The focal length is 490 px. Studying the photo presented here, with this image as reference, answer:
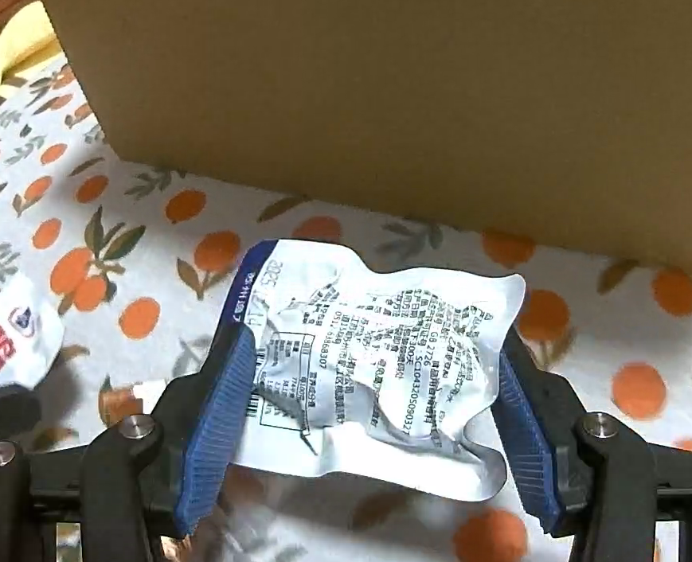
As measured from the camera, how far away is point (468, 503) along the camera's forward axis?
0.13m

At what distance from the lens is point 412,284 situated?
12.3cm

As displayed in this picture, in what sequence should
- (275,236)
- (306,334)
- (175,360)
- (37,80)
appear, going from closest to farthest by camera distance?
(306,334) → (175,360) → (275,236) → (37,80)

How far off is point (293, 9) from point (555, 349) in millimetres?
137

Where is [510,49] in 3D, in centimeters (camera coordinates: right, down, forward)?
(4.5, -6.1, 11.6)

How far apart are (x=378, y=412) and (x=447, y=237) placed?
0.10m

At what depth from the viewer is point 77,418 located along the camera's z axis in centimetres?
16.0

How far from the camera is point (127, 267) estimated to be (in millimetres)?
202

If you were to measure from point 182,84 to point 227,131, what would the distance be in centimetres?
2.7

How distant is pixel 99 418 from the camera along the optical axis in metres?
0.16

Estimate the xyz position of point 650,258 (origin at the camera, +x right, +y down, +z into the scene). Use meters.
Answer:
(0.114, -0.005, 0.159)

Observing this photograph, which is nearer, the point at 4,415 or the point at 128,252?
the point at 4,415

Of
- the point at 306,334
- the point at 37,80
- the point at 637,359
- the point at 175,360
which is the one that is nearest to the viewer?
the point at 306,334

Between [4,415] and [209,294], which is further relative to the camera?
[209,294]

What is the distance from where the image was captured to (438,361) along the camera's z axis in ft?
0.35

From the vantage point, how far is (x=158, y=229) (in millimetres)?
213

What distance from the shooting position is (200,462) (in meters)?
0.08

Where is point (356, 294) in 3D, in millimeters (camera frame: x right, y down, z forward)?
(3, 4, 124)

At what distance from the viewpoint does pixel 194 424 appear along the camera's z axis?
84 mm

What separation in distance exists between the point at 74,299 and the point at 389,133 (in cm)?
15.2

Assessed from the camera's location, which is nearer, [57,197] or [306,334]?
[306,334]

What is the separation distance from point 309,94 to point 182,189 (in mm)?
97

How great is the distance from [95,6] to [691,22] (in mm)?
209
